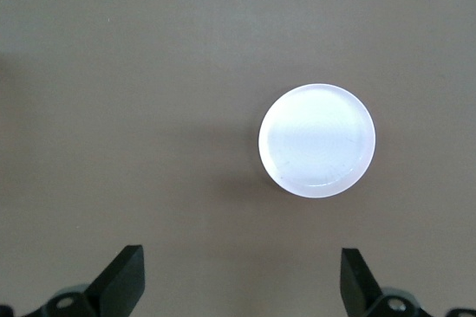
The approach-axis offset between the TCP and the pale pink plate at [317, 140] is 15.0 inches.
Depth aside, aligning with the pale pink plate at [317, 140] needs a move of 3.8 inches right and 0.2 inches up.
